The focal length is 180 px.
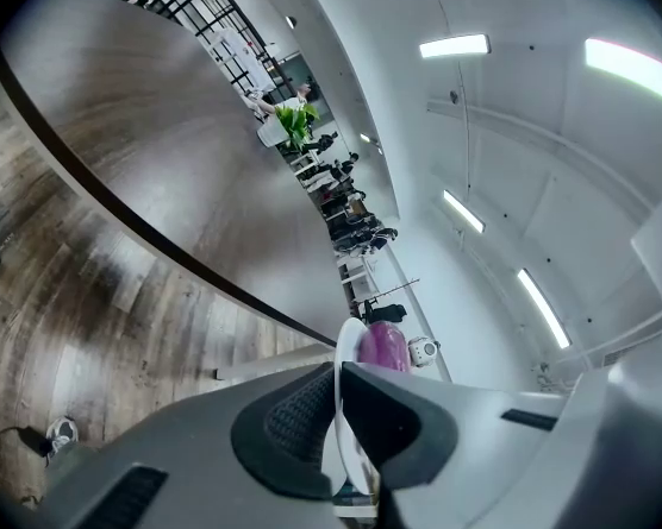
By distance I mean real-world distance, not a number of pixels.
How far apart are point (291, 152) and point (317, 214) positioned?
1.624 meters

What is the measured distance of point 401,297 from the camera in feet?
13.222

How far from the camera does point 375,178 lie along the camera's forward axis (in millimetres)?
6146

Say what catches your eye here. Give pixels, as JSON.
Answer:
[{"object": "plate", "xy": [345, 447]}, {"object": "eggplant", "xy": [381, 344]}]

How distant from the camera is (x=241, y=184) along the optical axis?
347 mm

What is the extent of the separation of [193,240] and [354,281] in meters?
4.607

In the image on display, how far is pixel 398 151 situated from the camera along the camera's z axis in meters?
3.762

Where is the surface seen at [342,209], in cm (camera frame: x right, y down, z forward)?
(34.3, -168.7, 544.3)

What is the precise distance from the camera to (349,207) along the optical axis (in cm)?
530.7

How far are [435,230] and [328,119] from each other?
16.452ft

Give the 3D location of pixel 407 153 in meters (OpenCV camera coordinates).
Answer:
(1.819, -2.684, 3.805)

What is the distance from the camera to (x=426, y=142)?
3587mm

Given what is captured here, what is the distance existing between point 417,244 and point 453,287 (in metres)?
1.474

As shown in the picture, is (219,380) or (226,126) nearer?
(226,126)

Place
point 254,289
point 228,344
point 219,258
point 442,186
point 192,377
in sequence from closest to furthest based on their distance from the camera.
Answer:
point 219,258
point 254,289
point 192,377
point 228,344
point 442,186

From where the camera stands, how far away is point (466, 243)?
381.3 cm

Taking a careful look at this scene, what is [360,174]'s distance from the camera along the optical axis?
6.566 metres

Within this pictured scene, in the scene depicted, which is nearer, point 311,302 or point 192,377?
point 311,302
